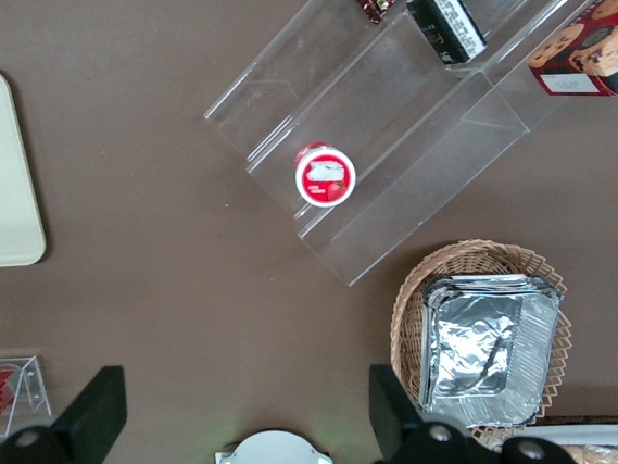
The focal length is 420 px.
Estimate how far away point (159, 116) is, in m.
0.535
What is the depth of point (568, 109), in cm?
52.9
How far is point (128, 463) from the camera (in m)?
0.698
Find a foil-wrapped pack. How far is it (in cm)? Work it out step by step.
Position in the image: (489, 324)
Edge pixels: (422, 347), (549, 352)
Size in pixels = sqrt((549 - 422)^2 + (352 - 347)^2) = 127 px
Real size ≈ 16.8 cm
Distance = focal length * real size / size in pixels = 420 * 16.8 / 127 = 55.6 cm
